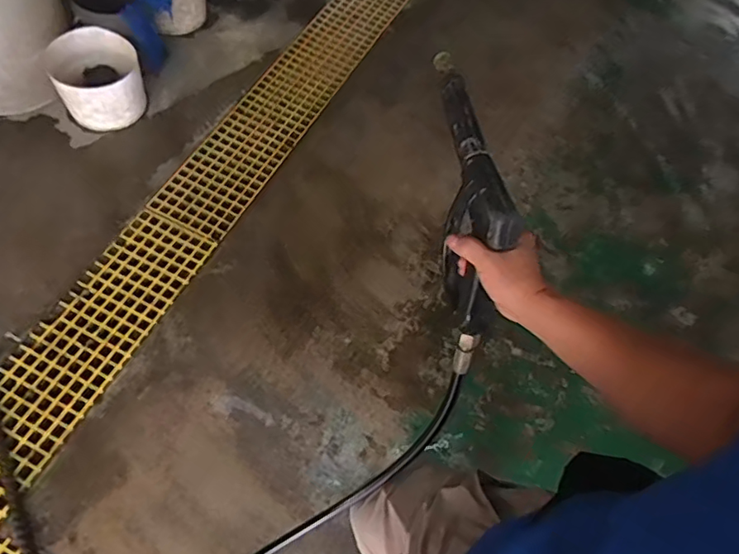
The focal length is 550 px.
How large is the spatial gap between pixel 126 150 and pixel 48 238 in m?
0.375

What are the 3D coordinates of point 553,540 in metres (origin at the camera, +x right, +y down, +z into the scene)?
(0.139, 0.199, 0.414)

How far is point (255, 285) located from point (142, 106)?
2.599 ft

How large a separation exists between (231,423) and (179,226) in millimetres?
657

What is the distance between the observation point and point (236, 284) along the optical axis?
5.539ft

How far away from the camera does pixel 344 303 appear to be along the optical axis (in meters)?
1.683

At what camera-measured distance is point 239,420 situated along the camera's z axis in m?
1.472

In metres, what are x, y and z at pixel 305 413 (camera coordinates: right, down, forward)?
(-0.174, 0.372, 1.489)

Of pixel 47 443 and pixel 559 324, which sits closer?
pixel 559 324

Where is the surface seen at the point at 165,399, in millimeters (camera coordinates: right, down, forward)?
(-551, 332, 1481)

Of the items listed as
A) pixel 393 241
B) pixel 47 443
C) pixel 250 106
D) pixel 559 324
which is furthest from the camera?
pixel 250 106

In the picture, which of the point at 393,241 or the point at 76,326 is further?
the point at 393,241

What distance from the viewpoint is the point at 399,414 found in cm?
151.8

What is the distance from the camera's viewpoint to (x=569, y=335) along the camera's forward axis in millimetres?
540

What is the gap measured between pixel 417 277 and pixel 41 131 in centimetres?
136.1

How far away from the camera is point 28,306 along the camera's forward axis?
5.048ft

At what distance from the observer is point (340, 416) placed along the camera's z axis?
1.503 meters

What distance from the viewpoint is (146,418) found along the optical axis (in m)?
1.453

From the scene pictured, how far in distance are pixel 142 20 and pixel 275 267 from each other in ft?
3.330

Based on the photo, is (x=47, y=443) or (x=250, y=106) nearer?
(x=47, y=443)

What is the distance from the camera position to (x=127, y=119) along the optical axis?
1.906 meters

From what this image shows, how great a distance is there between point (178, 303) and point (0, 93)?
933 mm

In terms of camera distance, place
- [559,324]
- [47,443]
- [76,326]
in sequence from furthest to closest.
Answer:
[76,326], [47,443], [559,324]
